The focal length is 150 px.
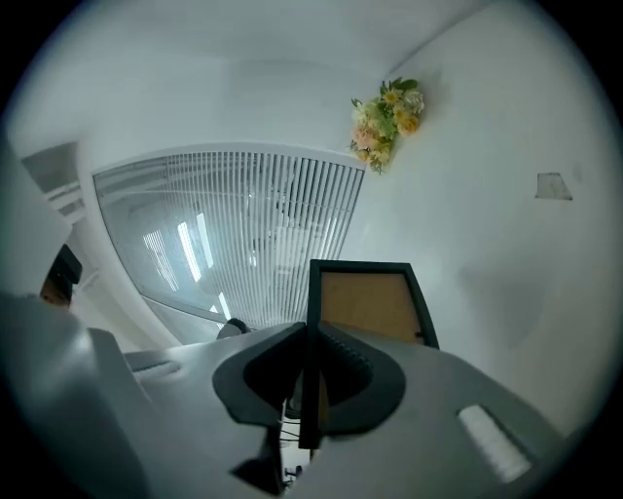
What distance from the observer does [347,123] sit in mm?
363

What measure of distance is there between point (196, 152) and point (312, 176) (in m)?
0.458

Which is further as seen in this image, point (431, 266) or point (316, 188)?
point (316, 188)

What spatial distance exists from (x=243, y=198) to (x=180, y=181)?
1.021 feet

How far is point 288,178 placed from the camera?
472mm

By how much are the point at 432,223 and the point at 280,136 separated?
1.563 feet

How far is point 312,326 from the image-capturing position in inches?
4.06

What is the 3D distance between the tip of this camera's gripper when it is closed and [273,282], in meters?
0.657

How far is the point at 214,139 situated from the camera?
391 millimetres

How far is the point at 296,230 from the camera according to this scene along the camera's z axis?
57.0 centimetres

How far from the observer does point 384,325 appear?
0.104 meters

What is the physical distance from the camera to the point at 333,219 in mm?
539

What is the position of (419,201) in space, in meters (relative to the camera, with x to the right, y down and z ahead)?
(0.160, -0.069, 0.184)

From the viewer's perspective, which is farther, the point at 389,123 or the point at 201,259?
the point at 201,259

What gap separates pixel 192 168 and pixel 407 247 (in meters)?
0.728

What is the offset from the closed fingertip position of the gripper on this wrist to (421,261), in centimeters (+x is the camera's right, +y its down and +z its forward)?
(15.5, -3.5, 6.5)

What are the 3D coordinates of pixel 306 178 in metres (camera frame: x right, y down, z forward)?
(-0.017, -0.234, 0.468)

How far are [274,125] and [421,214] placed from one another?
47.7cm

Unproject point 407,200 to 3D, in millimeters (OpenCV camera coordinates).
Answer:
(159, -79, 211)

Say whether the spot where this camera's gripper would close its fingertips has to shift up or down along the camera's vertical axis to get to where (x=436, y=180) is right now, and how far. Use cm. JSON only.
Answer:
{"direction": "up", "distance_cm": 14.1}

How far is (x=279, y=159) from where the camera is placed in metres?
0.439

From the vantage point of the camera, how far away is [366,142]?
10.61 inches

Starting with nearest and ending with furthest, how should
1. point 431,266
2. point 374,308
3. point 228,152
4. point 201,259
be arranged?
point 374,308
point 431,266
point 228,152
point 201,259

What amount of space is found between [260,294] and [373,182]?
76.1 cm

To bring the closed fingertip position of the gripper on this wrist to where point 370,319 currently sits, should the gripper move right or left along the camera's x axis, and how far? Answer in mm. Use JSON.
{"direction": "right", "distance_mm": 54}

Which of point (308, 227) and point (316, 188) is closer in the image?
point (316, 188)

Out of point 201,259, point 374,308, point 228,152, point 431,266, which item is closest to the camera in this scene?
point 374,308
